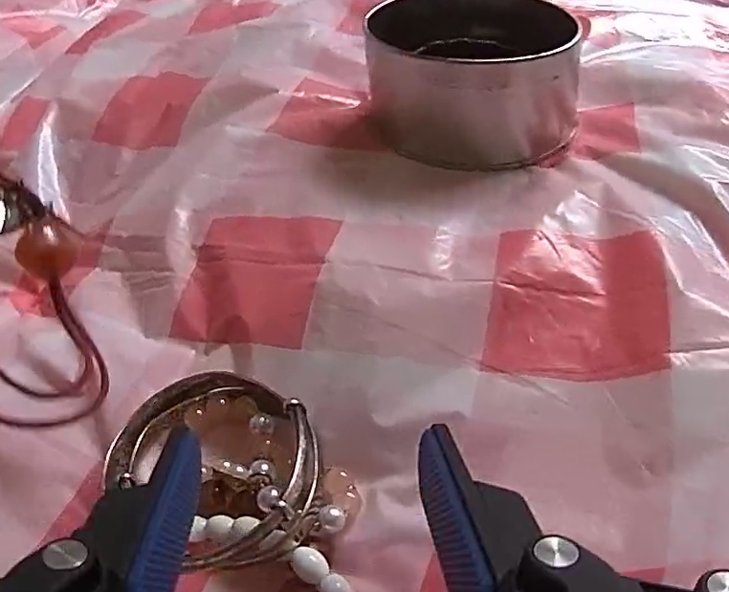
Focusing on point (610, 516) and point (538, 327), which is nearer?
point (610, 516)

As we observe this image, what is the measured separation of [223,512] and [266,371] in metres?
0.049

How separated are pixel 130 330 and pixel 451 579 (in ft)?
0.521

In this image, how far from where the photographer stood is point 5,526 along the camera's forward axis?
14.7cm

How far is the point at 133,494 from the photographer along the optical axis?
92 mm

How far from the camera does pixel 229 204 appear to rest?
0.234 m

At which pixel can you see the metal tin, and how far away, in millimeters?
(475, 89), 214 millimeters

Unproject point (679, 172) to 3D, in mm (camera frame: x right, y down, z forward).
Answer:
(120, -46, 196)

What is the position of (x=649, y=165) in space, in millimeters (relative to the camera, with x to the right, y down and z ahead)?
(111, -50, 205)

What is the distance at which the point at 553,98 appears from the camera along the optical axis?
0.223 metres

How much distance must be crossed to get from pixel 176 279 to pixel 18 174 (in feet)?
0.488

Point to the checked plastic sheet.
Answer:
(595, 309)

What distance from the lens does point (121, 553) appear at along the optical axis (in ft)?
0.250

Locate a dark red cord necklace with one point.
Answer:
(2, 318)

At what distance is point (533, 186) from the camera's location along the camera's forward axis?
0.712 feet

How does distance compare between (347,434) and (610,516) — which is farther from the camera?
(347,434)

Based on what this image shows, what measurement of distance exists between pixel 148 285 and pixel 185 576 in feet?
0.389

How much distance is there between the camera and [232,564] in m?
0.138

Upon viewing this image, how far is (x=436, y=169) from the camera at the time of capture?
0.776ft

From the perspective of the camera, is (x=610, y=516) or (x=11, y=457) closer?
(x=610, y=516)
